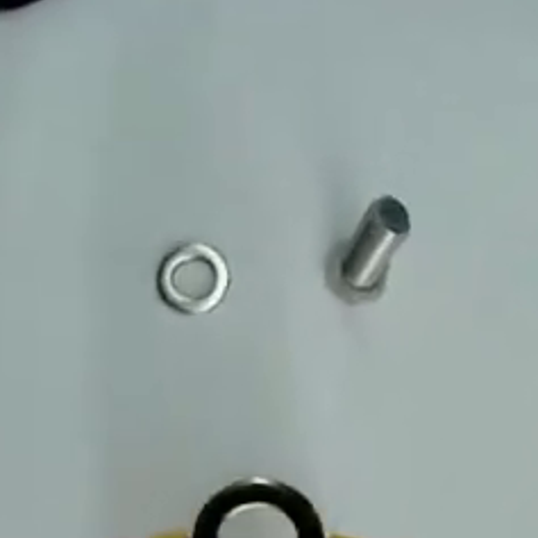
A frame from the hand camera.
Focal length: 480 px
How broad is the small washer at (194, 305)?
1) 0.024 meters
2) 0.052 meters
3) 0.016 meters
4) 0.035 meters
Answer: 4
